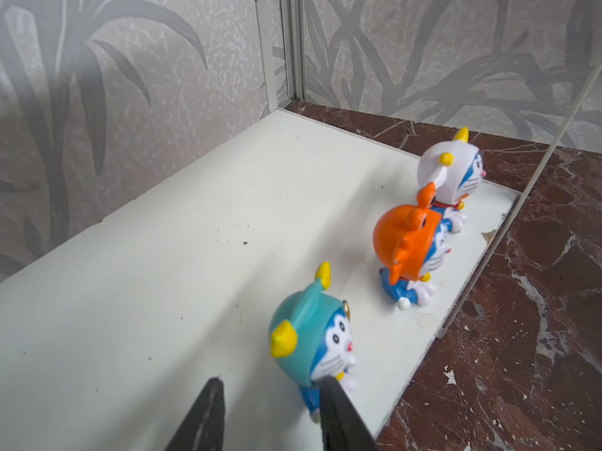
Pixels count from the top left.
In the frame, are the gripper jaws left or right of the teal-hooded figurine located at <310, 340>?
Left
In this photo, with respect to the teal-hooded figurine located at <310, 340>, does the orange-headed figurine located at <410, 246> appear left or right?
Right
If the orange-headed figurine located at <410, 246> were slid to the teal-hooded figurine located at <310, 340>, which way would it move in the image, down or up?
Down
